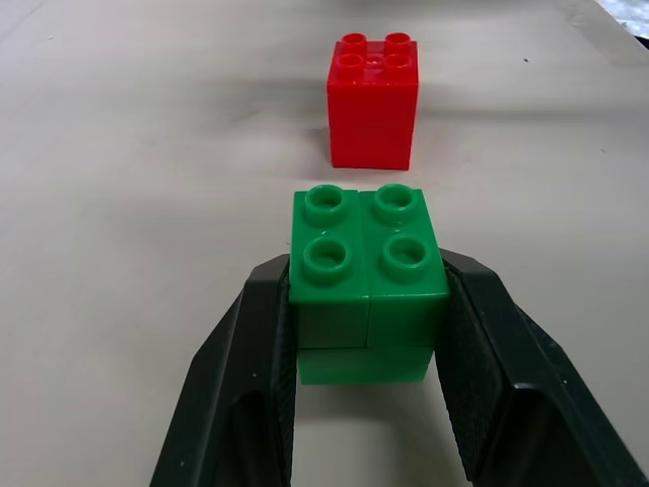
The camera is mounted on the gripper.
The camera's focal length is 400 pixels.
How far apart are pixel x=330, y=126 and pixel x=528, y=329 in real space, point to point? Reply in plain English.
The distance is about 4.3 in.

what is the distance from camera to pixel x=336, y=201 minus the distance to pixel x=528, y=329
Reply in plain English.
Around 1.1 in deeper.

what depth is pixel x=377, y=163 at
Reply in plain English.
Maybe 6.3 in.

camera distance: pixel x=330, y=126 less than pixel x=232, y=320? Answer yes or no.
No.

